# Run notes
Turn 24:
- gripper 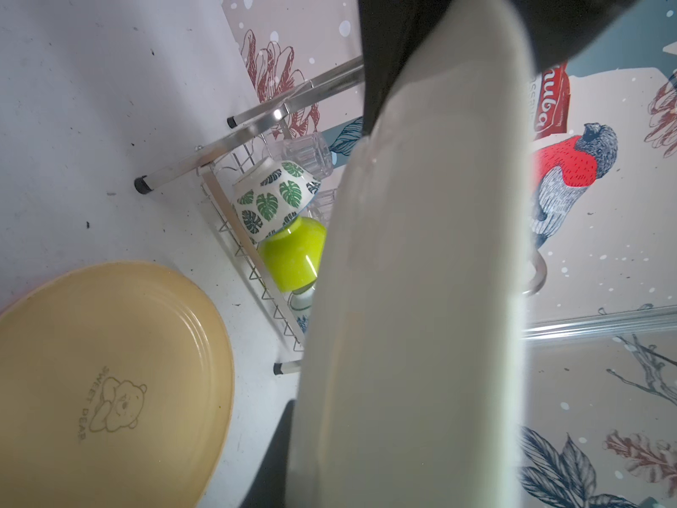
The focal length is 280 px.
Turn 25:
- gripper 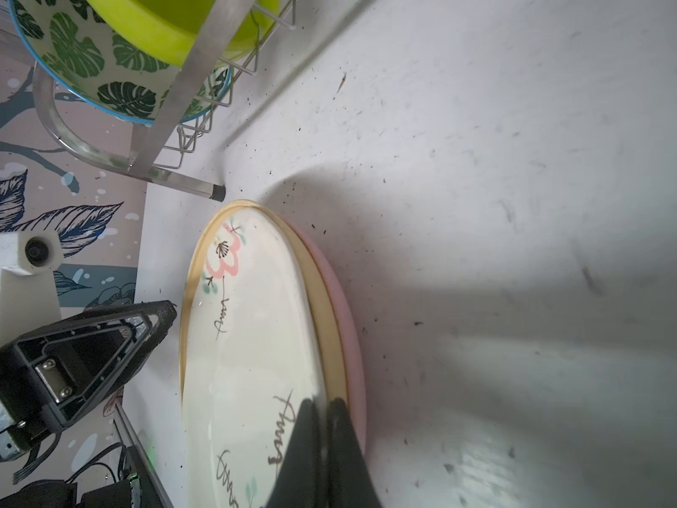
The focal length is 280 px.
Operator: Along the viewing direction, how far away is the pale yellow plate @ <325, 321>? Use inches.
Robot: I'd say 4.5 in.
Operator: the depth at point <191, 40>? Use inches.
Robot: 5.3 in, roughly.
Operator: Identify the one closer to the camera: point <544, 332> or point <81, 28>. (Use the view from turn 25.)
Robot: Point <544, 332> sits closer.
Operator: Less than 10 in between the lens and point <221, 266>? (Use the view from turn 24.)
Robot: No
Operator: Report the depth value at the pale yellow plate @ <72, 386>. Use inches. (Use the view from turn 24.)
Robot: Maybe 7.2 in.
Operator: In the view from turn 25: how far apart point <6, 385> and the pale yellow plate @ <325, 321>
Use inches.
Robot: Straight line: 9.5 in.
